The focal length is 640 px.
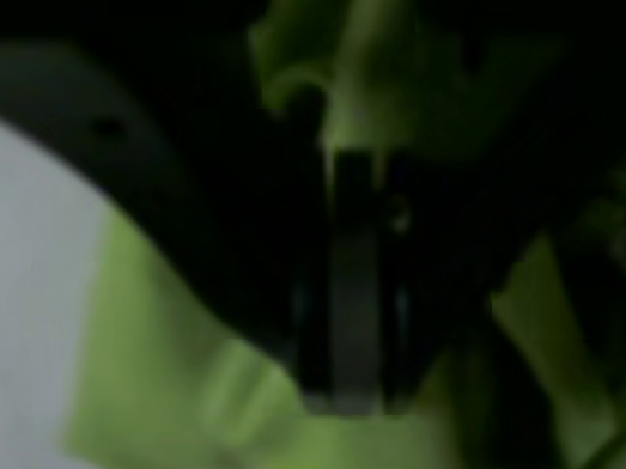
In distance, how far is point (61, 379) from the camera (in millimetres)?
219

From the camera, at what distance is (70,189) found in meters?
0.205

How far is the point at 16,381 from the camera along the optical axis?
21.7 cm

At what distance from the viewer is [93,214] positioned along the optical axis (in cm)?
20.8
